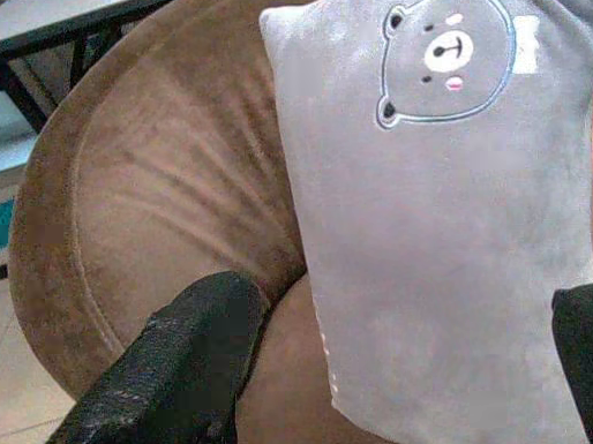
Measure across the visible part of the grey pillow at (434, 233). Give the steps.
Actual size ≈ 21.7 cm
Opposite edges: (302, 235), (590, 231)
Apparent size = √((590 - 302)² + (235 - 231)²) = 288 px
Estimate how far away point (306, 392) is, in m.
0.561
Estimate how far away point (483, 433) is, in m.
0.378
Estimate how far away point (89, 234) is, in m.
0.472
